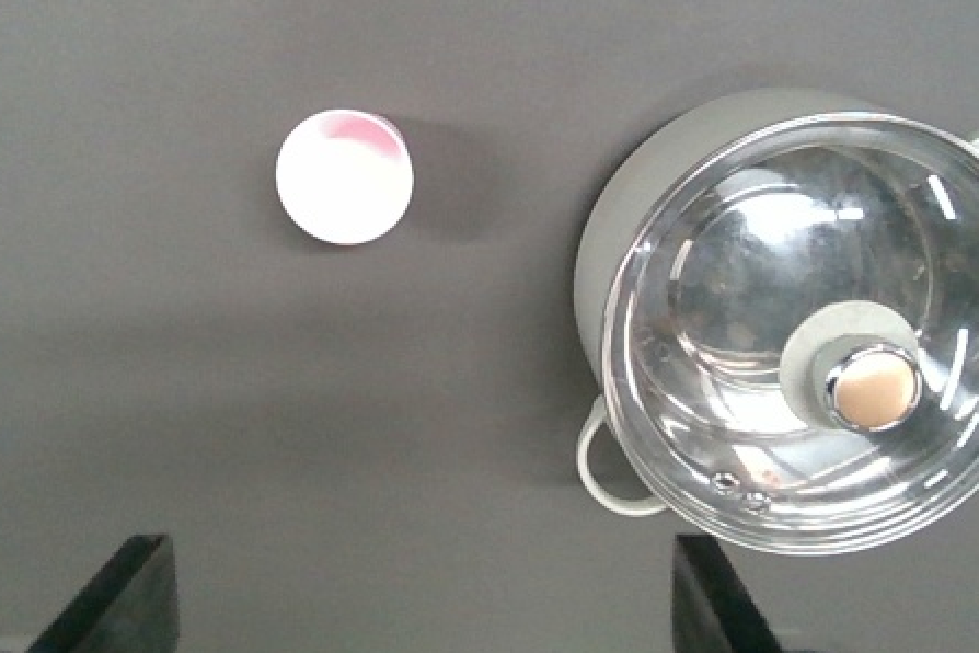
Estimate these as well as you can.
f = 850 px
Which appears later when sweeping across the photo from right to left, the pink cup or the lid?
the pink cup

Put a dot at the midpoint of the pink cup and the lid: is the pink cup to the dot's left or right?
left

